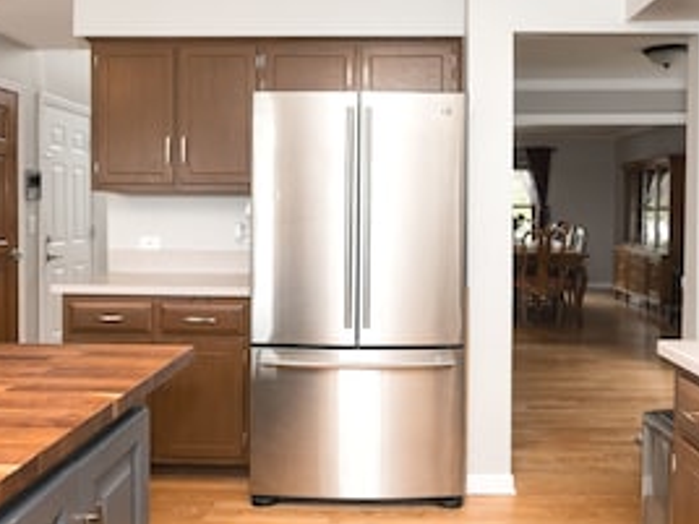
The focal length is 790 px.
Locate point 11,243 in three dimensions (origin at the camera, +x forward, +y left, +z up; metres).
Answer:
(5.63, 2.34, 0.14)

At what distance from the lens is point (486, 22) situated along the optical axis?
346 centimetres

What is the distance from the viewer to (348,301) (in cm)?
334

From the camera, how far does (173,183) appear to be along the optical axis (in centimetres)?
406

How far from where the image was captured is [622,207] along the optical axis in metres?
12.0

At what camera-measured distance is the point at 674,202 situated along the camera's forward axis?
9519 millimetres

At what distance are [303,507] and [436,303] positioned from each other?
3.47ft

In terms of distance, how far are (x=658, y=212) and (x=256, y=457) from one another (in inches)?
321

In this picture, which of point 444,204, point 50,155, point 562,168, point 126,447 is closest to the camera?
point 126,447

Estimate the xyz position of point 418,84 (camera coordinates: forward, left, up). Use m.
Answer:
(3.90, -0.35, 0.89)

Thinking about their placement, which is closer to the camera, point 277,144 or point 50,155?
point 277,144

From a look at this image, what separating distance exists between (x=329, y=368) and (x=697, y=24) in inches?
87.2

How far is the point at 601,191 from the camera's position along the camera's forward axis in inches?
491

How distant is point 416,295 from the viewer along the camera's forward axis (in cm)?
333

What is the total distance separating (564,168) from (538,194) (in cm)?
64

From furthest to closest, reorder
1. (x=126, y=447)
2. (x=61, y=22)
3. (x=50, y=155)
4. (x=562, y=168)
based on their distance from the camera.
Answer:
1. (x=562, y=168)
2. (x=50, y=155)
3. (x=61, y=22)
4. (x=126, y=447)

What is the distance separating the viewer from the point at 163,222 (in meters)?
4.42

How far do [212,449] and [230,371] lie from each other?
0.37 metres

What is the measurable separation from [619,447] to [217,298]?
2.25 m

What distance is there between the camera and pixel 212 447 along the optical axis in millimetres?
3762

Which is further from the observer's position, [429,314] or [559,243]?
[559,243]

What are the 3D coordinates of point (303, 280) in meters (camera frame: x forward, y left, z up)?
(3.35, 0.18, -0.07)

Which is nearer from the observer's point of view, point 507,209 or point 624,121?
point 507,209
